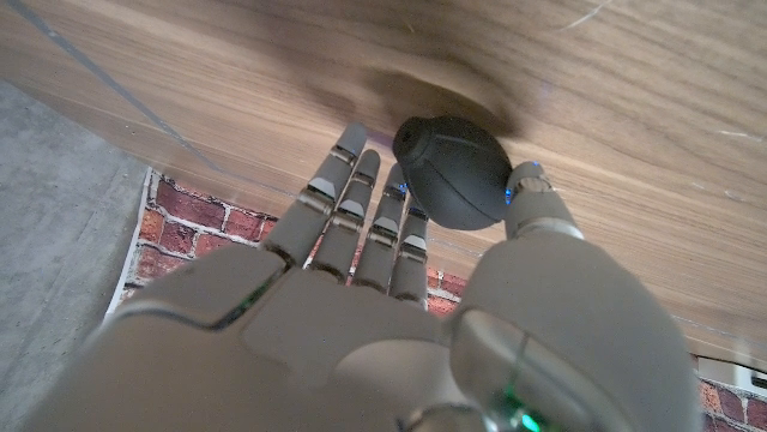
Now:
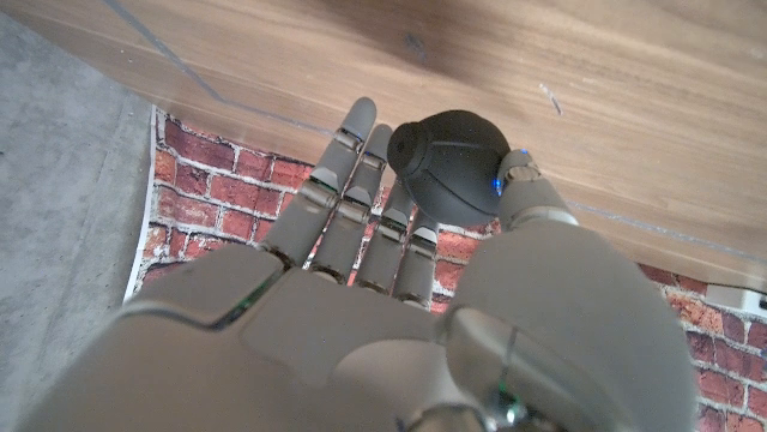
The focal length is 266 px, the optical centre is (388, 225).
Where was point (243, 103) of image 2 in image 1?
[238, 174]
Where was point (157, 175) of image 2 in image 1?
[142, 235]
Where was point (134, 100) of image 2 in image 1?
[131, 162]
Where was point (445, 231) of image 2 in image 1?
[433, 295]
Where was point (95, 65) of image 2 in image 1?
[98, 133]
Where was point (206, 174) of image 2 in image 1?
[193, 232]
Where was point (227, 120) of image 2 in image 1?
[221, 185]
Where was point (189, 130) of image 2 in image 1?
[182, 189]
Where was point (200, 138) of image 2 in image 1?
[192, 197]
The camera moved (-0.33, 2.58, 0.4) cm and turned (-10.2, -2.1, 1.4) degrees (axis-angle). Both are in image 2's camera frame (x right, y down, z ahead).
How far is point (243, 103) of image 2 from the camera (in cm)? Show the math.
In image 1: (238, 174)
Lens distortion: small, but non-square pixels can throw off triangulation
Depth: about 37.3 cm
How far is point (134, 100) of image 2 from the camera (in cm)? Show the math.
In image 1: (131, 162)
Lens distortion: small, but non-square pixels can throw off triangulation
Depth: about 48.4 cm
